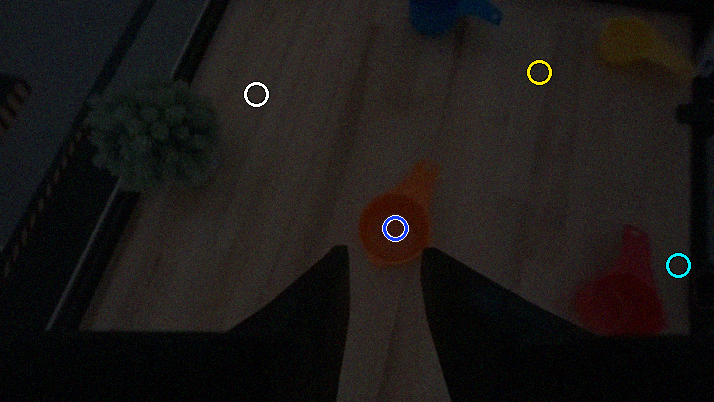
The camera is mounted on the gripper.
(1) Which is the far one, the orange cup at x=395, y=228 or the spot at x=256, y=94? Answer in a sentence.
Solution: Comparing the spot at x=256, y=94 and the orange cup at x=395, y=228, the more distant object is the spot at x=256, y=94.
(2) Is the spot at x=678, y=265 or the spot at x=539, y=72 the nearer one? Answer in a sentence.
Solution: Measured from the camera, the closer of the spot at x=678, y=265 and the spot at x=539, y=72 is the spot at x=678, y=265.
